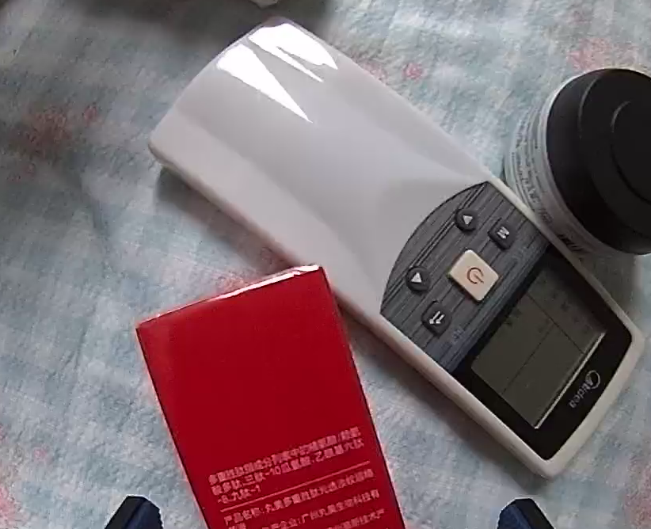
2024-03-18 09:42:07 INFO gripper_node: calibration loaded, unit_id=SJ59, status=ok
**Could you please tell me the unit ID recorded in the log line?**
SJ59

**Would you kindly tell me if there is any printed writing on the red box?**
Yes, there is printed writing on the red box.

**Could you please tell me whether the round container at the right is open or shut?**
It is shut, with its lid on.

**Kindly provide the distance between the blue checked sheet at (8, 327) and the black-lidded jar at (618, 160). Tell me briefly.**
Estimated: 19.6cm.

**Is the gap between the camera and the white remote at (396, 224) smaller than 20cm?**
yes

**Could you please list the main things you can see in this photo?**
A remote control, a red box, a black-lidded jar, a patterned cloth and dark gripper tips.

